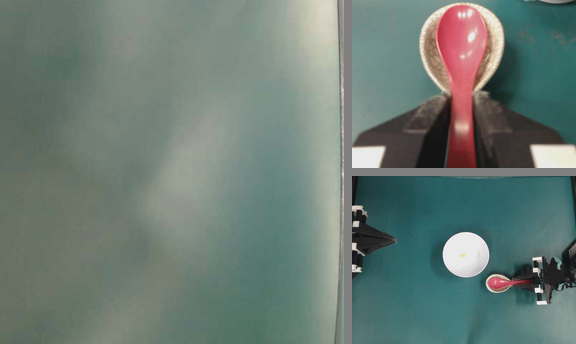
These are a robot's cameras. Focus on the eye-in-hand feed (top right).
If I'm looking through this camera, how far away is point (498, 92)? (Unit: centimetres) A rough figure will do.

20

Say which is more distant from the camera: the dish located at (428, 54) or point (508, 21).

point (508, 21)

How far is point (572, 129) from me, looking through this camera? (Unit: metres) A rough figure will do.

0.18

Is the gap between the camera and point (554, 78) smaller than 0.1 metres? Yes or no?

no

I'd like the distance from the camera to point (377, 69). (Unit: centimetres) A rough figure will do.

22

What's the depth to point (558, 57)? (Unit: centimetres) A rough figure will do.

22

